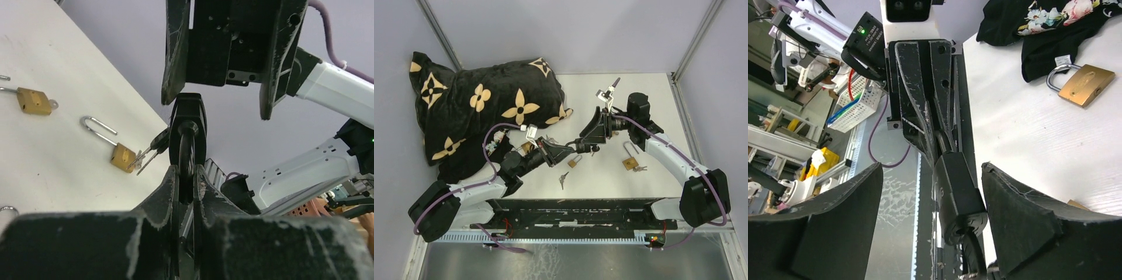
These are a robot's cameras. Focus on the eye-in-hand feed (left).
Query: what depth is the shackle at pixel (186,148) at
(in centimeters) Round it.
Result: It's roughly 13 centimeters from the lens.
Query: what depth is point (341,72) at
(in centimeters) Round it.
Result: It's roughly 30 centimeters from the lens.
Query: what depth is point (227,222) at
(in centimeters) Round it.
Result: It's roughly 4 centimeters from the lens.
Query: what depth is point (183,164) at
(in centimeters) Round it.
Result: It's roughly 13 centimeters from the lens.
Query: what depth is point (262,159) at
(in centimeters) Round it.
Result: It's roughly 77 centimeters from the lens.
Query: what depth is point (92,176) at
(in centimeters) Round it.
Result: It's roughly 38 centimeters from the lens.
